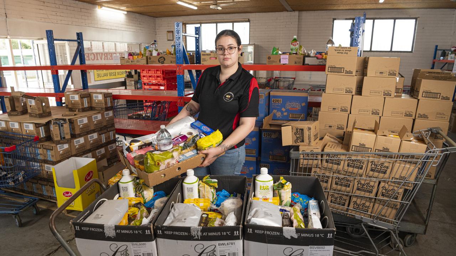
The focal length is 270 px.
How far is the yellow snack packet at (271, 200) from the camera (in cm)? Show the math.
Edge pixels: (253, 197), (279, 202)
Physical size ≈ 15.2 cm
Size in pixels = √((279 − 253)² + (202 − 197)²) = 26 px
Depth = focal length × physical size / size in pixels = 270 × 15.2 / 26 = 157.8 cm
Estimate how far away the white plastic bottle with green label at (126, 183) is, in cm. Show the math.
Edge pixels: (126, 168), (126, 197)
Physical size ≈ 17.6 cm
Size in pixels = 197 − 168 = 29 px
Depth = focal length × physical size / size in pixels = 270 × 17.6 / 29 = 163.9 cm
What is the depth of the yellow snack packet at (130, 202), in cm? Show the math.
Edge pixels: (117, 199), (143, 199)
Physical size ≈ 15.1 cm
Size in pixels = 143 − 117 = 26 px
Depth = focal length × physical size / size in pixels = 270 × 15.1 / 26 = 156.8 cm
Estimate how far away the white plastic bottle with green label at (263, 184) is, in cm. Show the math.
Edge pixels: (263, 167), (263, 198)
Physical size ≈ 17.6 cm
Size in pixels = 198 − 167 = 31 px
Depth = focal length × physical size / size in pixels = 270 × 17.6 / 31 = 153.3 cm
